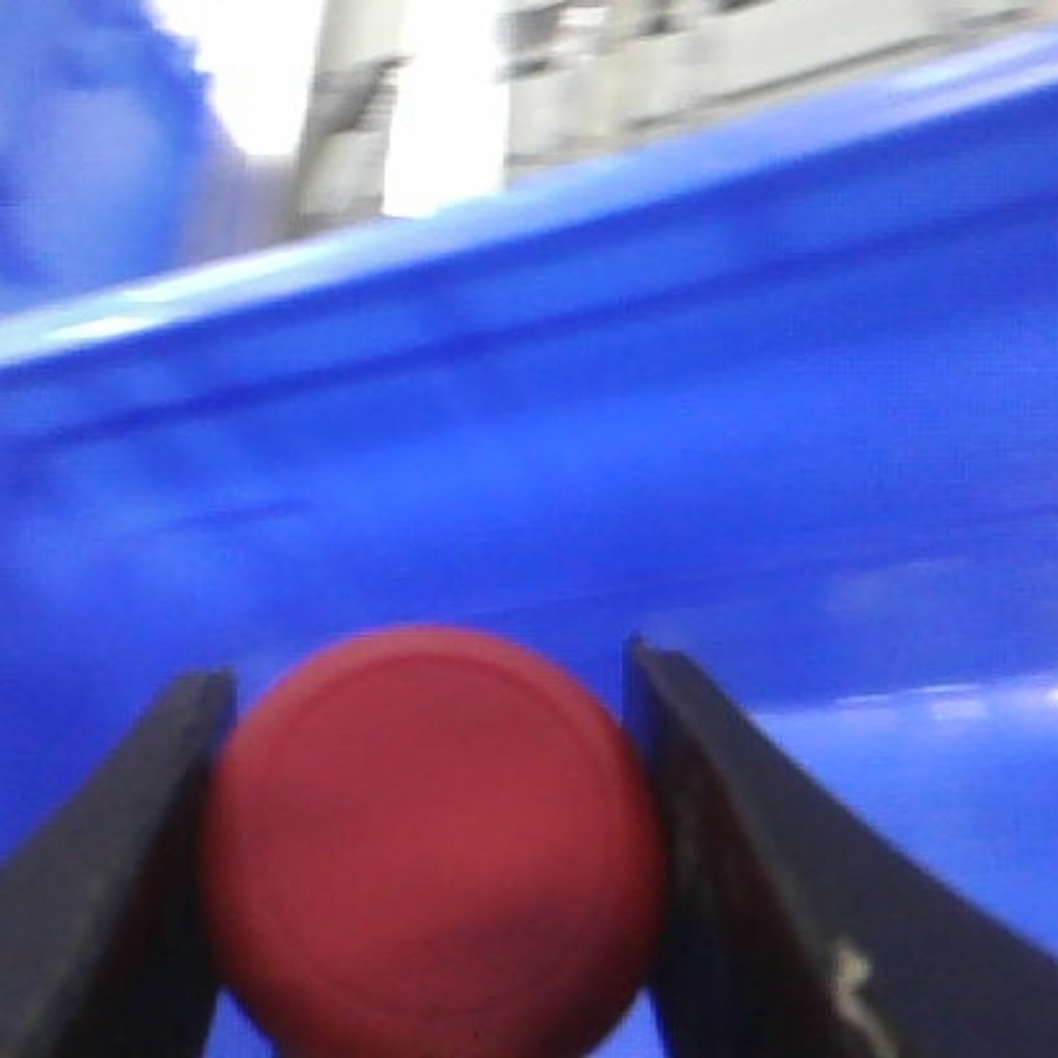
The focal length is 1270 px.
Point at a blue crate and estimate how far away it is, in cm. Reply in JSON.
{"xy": [839, 393], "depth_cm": 30.8}
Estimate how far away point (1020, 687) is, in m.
0.329
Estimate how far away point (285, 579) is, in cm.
39.3
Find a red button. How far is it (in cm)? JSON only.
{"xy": [439, 850], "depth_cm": 9.6}
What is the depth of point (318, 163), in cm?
62.3
